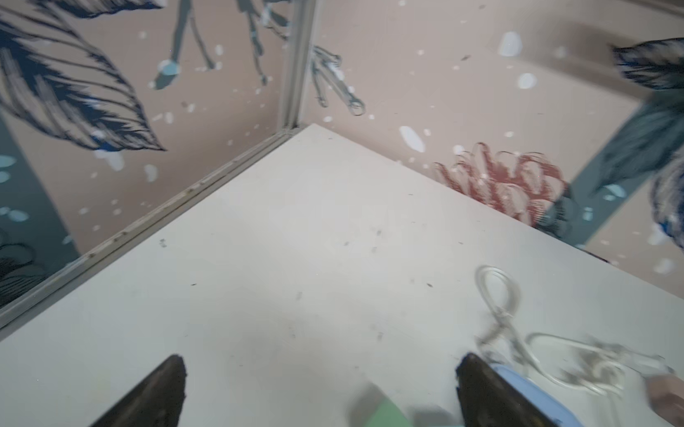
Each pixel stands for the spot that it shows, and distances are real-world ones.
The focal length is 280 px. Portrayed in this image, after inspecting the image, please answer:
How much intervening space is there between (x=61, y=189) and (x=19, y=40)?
135 mm

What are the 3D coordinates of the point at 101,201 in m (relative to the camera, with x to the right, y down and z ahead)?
(-0.296, -0.013, 0.317)

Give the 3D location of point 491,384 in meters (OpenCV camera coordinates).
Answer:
(0.041, 0.045, 0.082)

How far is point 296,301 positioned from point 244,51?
14.95 inches

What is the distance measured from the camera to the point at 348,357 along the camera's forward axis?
28.7 centimetres

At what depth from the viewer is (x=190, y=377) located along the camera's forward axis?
0.23m

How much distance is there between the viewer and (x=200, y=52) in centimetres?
36.5

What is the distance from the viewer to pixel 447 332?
34.1 centimetres

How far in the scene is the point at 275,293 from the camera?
1.025ft

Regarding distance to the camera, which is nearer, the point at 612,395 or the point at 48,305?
the point at 48,305

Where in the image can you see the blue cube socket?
(543,400)

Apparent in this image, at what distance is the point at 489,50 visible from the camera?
0.47 m

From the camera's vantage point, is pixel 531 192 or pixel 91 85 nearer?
pixel 91 85

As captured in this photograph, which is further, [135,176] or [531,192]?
[531,192]

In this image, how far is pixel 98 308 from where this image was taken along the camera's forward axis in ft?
0.81

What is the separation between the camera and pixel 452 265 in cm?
42.4

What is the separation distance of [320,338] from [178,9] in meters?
0.39

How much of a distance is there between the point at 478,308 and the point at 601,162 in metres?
0.34
